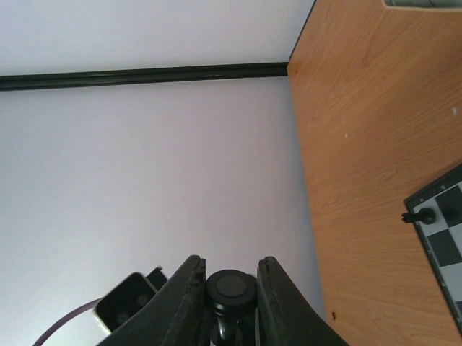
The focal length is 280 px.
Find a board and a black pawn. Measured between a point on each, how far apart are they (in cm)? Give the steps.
Board: at (440, 237), depth ≈ 27.7 cm
Black pawn: at (426, 215), depth ≈ 28.5 cm
Gap in the image plane ≈ 2.2 cm
Depth gap = 28.5 − 27.7 = 0.8 cm
Straight-line distance = √(gap in the image plane² + depth gap²) = √(2.2² + 0.8²) = 2.3 cm
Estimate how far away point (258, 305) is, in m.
0.087
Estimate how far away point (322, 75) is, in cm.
54.9
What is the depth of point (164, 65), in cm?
76.6
